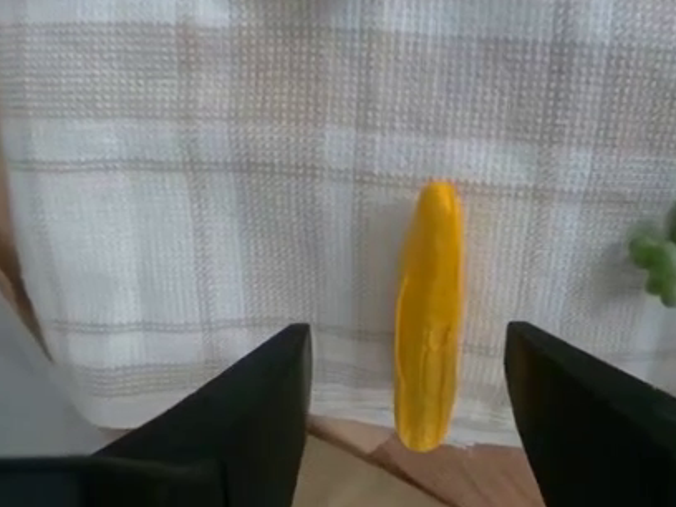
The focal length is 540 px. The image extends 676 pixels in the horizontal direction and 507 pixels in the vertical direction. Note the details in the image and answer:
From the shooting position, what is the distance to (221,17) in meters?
0.108

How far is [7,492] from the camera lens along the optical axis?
37 millimetres

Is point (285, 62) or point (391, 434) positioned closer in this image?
point (285, 62)

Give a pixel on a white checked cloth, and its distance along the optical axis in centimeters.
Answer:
[206,151], 11.6 centimeters

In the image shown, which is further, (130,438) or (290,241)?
(290,241)

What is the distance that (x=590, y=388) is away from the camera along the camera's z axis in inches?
2.87

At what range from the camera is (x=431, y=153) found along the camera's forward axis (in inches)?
4.45

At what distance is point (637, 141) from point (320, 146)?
0.219ft

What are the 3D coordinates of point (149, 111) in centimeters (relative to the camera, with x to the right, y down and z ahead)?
(-3.9, -3.0, 11.4)

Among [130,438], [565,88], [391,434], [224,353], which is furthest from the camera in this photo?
[391,434]

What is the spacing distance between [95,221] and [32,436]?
9.5 centimetres

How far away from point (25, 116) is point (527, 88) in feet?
0.346

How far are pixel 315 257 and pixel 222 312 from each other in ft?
0.087

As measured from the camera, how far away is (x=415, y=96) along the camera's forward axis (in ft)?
0.360

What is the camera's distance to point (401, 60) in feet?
0.353

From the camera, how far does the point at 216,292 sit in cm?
12.7

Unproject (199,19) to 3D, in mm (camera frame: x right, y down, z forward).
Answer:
(-27, -47, 108)

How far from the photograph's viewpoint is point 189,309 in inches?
5.08
